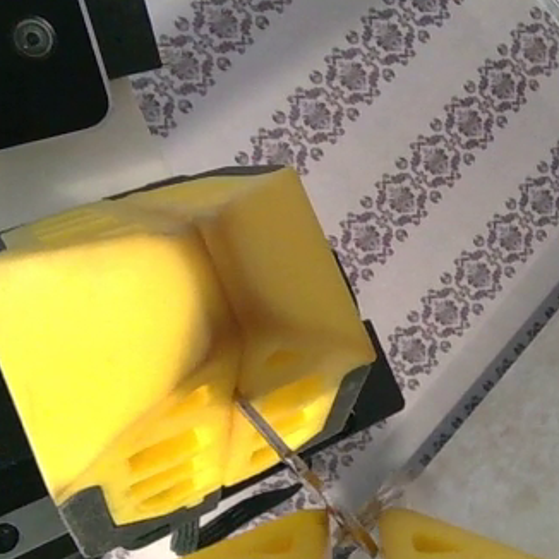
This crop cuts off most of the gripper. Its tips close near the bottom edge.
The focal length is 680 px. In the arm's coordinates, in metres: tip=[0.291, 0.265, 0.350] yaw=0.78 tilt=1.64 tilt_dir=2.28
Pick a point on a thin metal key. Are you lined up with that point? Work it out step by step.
Thin metal key: at (285, 446)
Spot straight below the gripper: (356, 541)
Error right in the picture ≈ -0.006 m
Error up in the picture ≈ 0.018 m
Picture right, in the arm's axes = (cos(yaw), sin(yaw)) = (cos(0.78), sin(0.78)) = (0.711, 0.703)
Picture up, in the arm's axes = (-sin(yaw), cos(yaw)) = (-0.703, 0.711)
Move = error right × picture right + error up × picture up = -0.006 × (0.711, 0.703) + 0.018 × (-0.703, 0.711) = (-0.017, 0.009) m
New position = tip + move = (0.291, 0.265) + (-0.017, 0.009) = (0.274, 0.274) m
Length of the move = √((-0.017)² + 0.009²) = 0.019 m
Lined up (within 0.02 m)? 0.019 < 0.02, so yes
